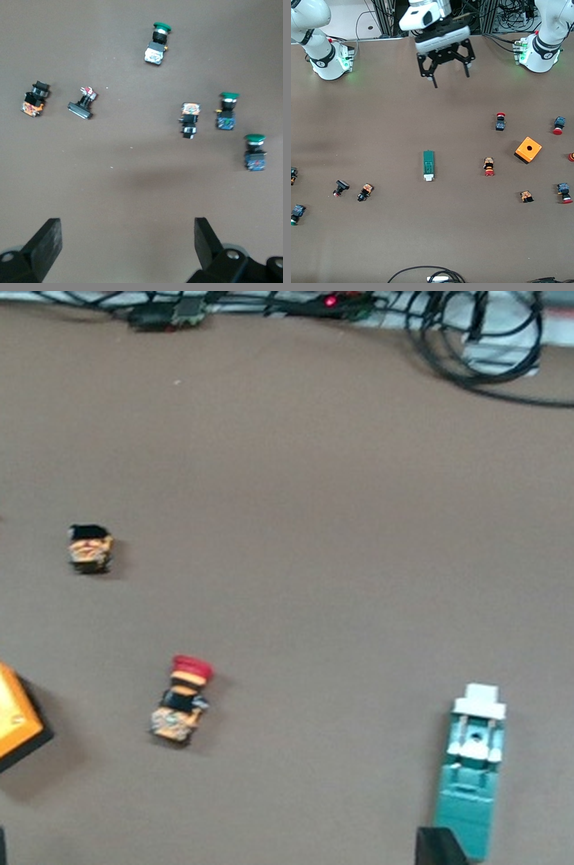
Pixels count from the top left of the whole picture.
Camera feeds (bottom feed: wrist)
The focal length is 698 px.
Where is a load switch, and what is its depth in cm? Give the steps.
Pixel: (470, 773)
Edge pixels: (439, 767), (499, 775)
Apparent span = √((499 − 439)² + (775 − 767)²) = 61 px
Physical span ≈ 4.7 cm
Distance = focal length × physical span / apparent span = 698 × 4.7 / 61 = 53.8 cm
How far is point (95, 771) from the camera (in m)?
0.635
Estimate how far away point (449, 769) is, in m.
0.560
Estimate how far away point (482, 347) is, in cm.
74.2
